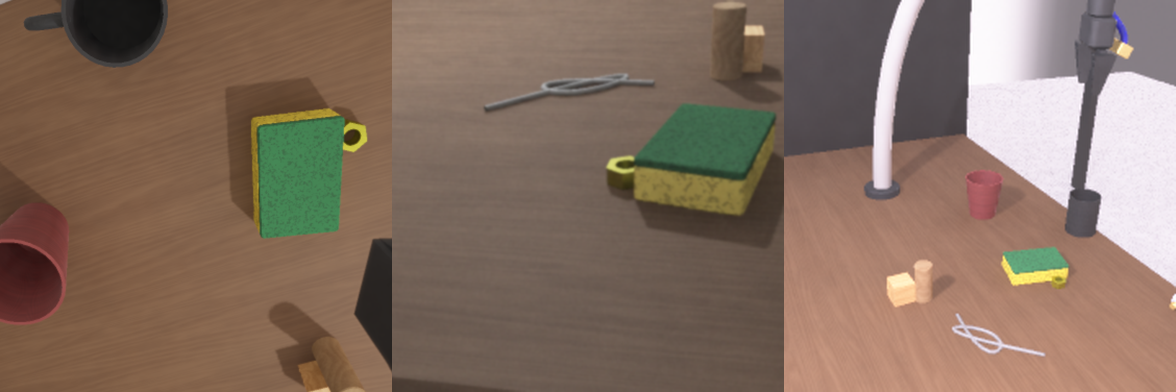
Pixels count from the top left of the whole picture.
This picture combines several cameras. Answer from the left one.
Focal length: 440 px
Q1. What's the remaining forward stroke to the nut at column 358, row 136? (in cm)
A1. about 32.8 cm

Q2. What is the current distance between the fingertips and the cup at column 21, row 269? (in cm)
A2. about 39.5 cm

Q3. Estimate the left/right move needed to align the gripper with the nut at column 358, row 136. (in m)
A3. right by 0.206 m

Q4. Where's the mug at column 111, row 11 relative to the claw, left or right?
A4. left

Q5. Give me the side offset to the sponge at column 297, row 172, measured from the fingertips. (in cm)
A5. right by 14.6 cm

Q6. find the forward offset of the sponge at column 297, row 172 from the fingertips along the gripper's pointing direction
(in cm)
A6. about 30.6 cm

